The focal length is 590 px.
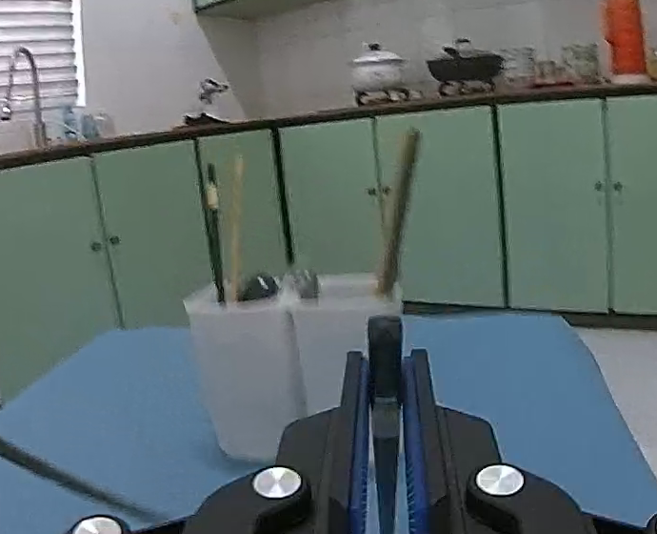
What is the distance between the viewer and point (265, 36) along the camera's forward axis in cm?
293.1

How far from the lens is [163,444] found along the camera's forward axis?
455 millimetres

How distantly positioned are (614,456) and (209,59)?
8.938ft

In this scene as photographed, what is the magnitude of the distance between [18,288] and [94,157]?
0.458m

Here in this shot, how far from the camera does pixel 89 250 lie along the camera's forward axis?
167.4 cm

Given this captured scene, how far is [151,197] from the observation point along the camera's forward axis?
1861 millimetres

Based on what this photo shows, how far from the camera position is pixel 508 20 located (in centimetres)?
217.5

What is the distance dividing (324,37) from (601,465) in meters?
2.697

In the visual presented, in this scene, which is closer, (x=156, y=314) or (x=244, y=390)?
(x=244, y=390)

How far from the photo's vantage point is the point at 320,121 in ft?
7.230

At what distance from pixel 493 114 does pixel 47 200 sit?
1.406 m

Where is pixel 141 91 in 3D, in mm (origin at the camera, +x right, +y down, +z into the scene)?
(-834, -752, 2399)

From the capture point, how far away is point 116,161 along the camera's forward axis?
173.0 cm

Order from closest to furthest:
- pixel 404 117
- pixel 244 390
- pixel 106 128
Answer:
pixel 244 390 → pixel 404 117 → pixel 106 128

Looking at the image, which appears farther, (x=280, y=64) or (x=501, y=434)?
(x=280, y=64)

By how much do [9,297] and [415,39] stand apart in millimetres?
1953

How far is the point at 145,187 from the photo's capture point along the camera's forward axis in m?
1.829

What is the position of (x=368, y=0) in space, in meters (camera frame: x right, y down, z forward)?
(0.169, -1.239, 2.532)

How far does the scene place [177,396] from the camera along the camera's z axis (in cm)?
54.8

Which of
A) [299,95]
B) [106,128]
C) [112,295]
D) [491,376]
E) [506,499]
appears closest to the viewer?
[506,499]

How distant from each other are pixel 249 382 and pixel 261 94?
9.166 ft

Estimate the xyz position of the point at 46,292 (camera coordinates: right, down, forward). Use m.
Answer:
(-0.821, 0.085, 1.561)

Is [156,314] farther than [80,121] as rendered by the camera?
No
